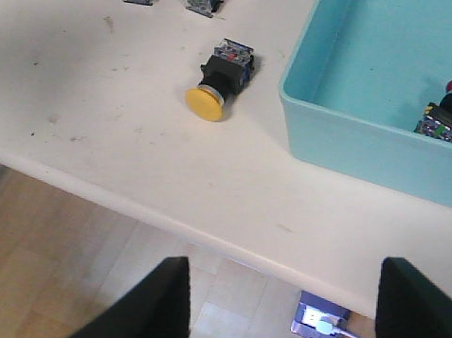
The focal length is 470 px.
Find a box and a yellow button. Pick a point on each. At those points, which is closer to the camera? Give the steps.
Box: pixel (392, 30), depth ≈ 49.2 cm
Yellow button: pixel (205, 104), depth ≈ 42.5 cm
Comparison: 42.5 < 49.2
Closer to the camera: yellow button
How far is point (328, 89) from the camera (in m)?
0.46
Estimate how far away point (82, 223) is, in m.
1.18
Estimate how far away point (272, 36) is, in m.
0.49
